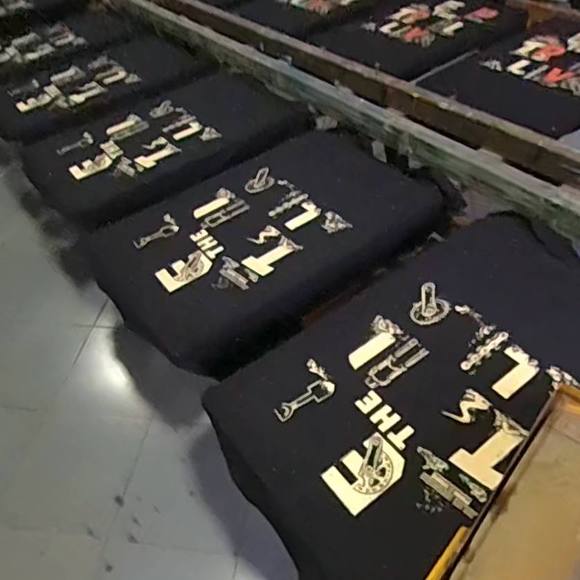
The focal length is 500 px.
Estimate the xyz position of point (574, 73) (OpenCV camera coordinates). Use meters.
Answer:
(0.680, -0.520, 1.208)

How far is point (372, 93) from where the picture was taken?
123.2cm

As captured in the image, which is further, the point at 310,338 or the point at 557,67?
the point at 557,67

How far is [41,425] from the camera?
1.786 meters

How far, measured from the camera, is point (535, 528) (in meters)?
0.492

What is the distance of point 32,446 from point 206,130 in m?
1.298

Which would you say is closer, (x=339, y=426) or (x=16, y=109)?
(x=339, y=426)

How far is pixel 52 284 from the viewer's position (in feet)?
6.098

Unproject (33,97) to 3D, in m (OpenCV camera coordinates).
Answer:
(-0.730, -0.549, 1.436)

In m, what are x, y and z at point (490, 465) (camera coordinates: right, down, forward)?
(0.243, 0.213, 0.612)

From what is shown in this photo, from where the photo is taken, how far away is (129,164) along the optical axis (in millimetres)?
1165

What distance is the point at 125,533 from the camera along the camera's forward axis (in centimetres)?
136.2

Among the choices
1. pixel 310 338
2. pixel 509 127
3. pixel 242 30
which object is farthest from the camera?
pixel 242 30

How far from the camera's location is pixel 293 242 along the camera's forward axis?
0.930 metres

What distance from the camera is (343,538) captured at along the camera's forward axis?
22.77 inches

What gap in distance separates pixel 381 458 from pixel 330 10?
161.8 cm

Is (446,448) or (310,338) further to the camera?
(310,338)

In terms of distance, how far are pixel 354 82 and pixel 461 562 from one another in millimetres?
1116

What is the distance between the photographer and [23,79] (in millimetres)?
1478

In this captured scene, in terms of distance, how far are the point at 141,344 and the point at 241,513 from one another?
791 mm

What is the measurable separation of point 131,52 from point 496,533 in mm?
1551

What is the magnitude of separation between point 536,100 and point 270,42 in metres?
0.730

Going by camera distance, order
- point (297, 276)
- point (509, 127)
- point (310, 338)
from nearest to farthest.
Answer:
1. point (310, 338)
2. point (297, 276)
3. point (509, 127)
